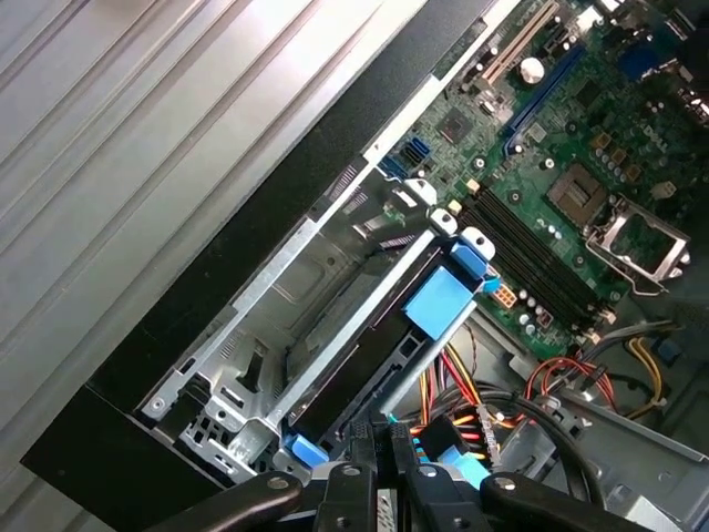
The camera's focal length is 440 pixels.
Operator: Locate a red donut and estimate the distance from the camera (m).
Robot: Not visible.
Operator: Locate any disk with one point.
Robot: x=355, y=382
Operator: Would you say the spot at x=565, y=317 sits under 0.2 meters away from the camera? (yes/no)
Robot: No.
